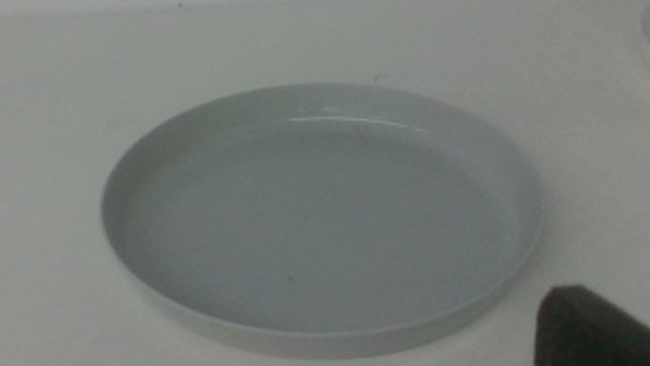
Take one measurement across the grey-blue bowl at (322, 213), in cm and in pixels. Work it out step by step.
True size ≈ 18.0 cm
Opposite edges: (102, 220), (543, 220)
Size in pixels = 543 - 102 = 441 px
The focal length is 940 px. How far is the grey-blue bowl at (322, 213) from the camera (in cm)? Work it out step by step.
Distance = focal length * true size / size in pixels = 940 * 18.0 / 441 = 38.4 cm
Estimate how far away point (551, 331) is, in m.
0.113
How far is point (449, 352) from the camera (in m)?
0.333
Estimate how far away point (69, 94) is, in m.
0.534
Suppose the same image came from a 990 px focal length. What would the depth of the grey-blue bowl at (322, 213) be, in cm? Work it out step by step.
Distance = focal length * true size / size in pixels = 990 * 18.0 / 441 = 40.4 cm
